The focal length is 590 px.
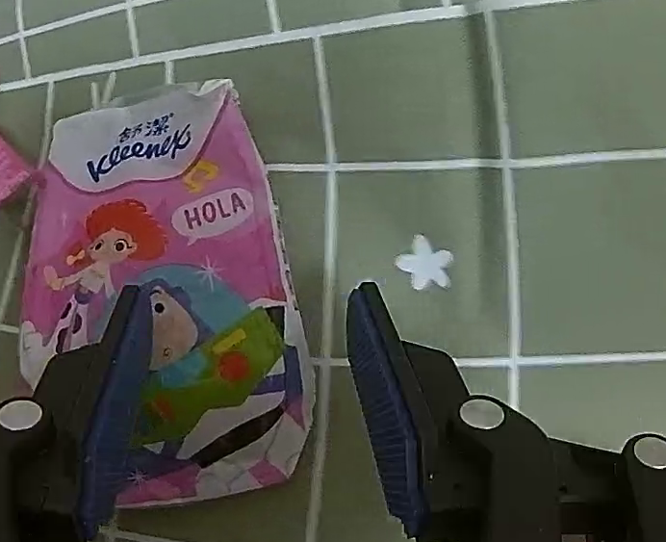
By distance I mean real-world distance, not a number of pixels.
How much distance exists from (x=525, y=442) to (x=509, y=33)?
0.285 ft

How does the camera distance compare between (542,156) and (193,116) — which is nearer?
(542,156)

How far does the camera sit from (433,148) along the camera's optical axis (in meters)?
0.14

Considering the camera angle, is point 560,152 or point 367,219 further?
point 367,219

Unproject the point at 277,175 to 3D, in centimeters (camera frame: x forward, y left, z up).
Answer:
(15.7, 1.5, 2.5)

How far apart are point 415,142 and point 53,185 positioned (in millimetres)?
94

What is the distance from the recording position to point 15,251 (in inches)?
6.45

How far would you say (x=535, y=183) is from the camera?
0.13 m

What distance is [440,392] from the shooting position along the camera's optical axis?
93mm

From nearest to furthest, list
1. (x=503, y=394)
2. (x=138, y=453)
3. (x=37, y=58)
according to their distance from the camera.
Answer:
(x=138, y=453) → (x=503, y=394) → (x=37, y=58)

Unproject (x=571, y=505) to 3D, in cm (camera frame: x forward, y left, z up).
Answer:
(7.6, -3.4, -3.5)

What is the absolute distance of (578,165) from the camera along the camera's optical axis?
12.4 cm

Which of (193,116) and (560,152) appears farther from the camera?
(193,116)

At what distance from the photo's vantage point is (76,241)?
0.441ft

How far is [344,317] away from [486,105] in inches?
2.45

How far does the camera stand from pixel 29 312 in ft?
0.42

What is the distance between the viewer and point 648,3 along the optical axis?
4.10 inches

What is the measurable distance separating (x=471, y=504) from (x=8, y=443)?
6.3cm

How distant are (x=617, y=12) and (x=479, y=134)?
0.141 feet

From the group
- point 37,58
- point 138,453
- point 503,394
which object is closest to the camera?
point 138,453

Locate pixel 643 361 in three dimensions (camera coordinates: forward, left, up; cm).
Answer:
(13.4, -7.8, -2.6)

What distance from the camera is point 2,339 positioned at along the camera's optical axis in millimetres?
152
